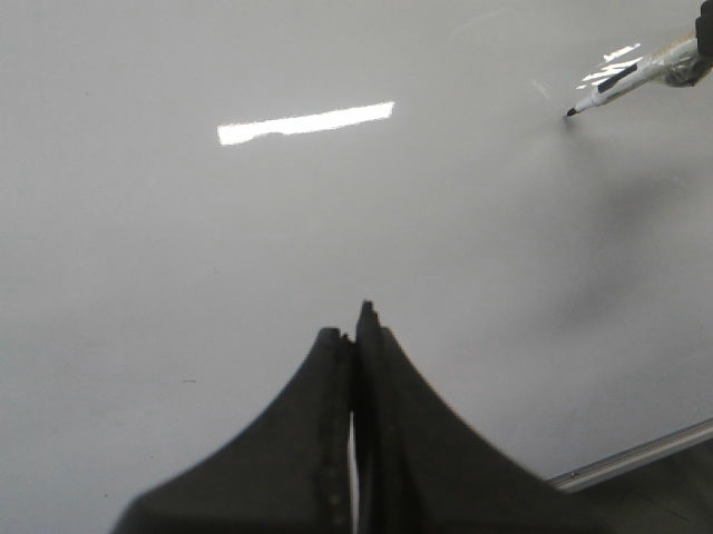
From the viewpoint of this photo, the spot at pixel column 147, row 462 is 35 cm away.
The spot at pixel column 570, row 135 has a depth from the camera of 41 cm.
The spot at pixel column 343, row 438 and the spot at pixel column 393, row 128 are 31 cm apart.
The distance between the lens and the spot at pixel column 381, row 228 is 38 cm.
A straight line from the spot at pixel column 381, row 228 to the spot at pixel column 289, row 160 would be 8 cm long.
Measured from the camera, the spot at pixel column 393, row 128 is 37 cm away.
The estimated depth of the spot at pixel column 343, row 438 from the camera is 9 cm.
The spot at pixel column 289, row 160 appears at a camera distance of 35 cm.
